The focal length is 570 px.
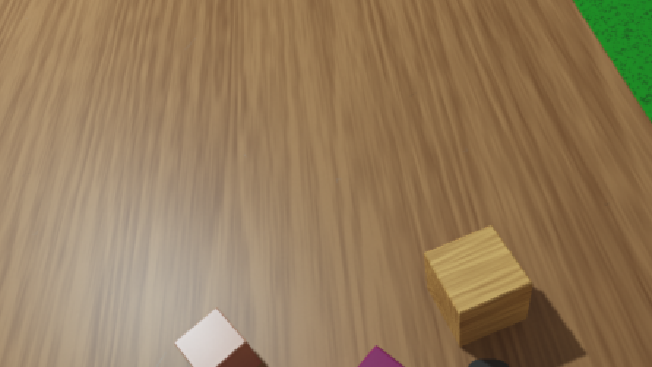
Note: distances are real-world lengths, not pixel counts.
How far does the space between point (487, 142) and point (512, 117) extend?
30 mm

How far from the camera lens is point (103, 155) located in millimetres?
478

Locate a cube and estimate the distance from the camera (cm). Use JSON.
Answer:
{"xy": [477, 285], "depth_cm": 29.1}

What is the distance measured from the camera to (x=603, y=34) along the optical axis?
1474 millimetres

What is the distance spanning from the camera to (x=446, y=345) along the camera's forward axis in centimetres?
31.6

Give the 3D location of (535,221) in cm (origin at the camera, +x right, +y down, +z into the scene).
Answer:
(13.2, 2.4, 35.7)

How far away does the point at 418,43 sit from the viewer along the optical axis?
1.616 feet

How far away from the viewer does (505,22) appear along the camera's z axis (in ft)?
1.601

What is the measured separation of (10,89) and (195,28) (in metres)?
0.193

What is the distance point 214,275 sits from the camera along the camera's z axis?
377mm

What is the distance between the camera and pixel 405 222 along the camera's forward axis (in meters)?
0.375

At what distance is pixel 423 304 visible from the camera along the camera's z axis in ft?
1.098

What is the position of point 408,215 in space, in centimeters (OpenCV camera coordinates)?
(5.5, 2.2, 37.8)
